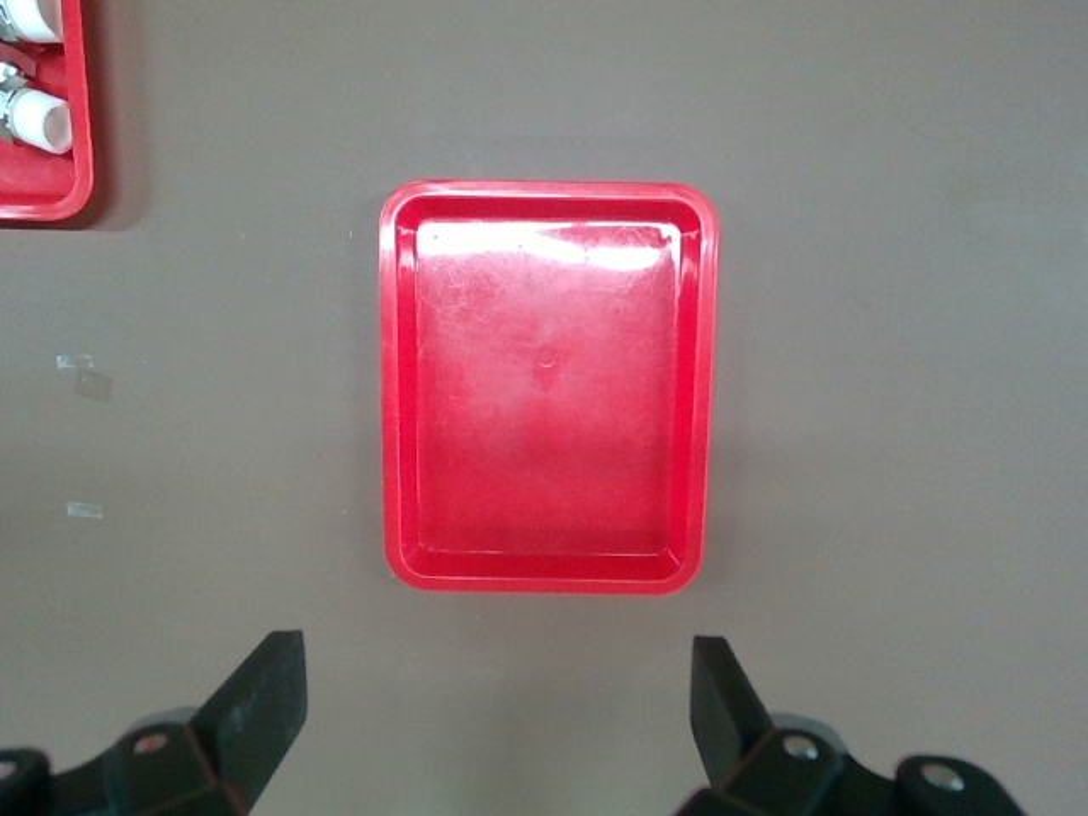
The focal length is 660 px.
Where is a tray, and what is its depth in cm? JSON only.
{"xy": [549, 305], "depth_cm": 54.3}
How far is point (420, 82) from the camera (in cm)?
52.1
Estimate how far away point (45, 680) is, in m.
0.596
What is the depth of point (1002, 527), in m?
0.566
